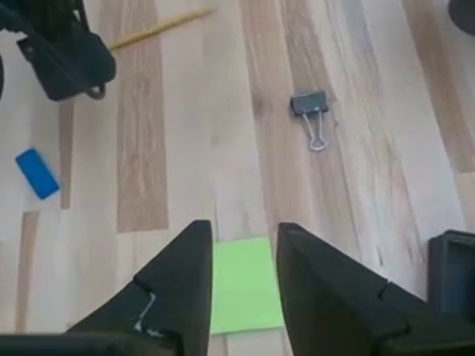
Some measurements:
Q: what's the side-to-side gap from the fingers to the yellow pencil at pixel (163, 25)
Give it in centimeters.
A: Left: 5.1 cm
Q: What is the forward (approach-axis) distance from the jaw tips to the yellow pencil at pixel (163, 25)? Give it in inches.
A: ~16.9 in
